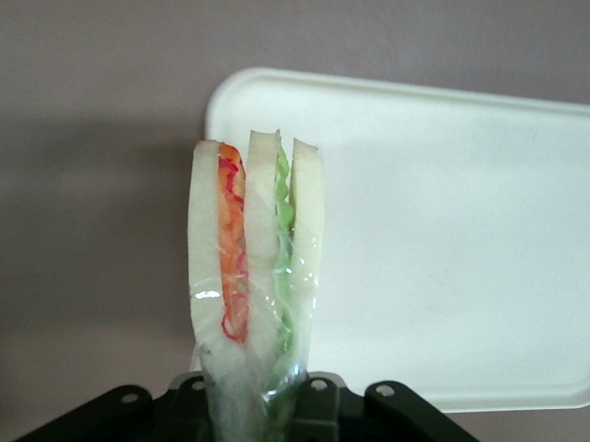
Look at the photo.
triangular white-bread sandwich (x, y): column 255, row 276
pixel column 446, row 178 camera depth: 11.3 inches
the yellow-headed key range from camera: Not in the image
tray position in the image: column 467, row 246
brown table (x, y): column 80, row 185
